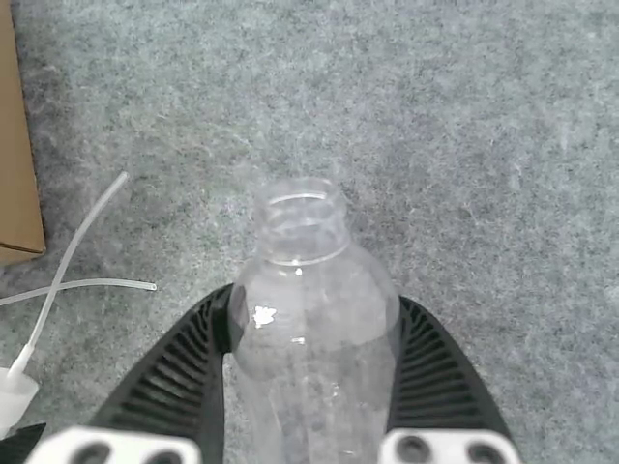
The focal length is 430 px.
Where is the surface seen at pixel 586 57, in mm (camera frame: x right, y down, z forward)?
(142, -93, 231)

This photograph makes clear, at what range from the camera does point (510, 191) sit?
0.22 metres

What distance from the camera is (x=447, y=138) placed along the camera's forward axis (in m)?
0.22

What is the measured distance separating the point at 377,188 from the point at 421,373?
0.14m

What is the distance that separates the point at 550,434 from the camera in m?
0.19

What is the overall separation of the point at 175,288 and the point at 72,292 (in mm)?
52

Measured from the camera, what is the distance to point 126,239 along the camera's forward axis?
221 mm

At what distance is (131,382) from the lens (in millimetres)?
91

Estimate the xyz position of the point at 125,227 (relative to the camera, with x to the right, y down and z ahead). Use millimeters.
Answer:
(-99, -3, 222)

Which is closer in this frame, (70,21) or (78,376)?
(78,376)

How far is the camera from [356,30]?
240mm

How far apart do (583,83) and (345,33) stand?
0.13 metres

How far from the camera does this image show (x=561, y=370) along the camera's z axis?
0.20m

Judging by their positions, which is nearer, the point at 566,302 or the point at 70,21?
the point at 566,302

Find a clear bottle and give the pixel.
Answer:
(309, 329)

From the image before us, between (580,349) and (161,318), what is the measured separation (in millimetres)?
198

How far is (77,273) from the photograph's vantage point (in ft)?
0.72

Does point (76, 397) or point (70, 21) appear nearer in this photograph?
point (76, 397)
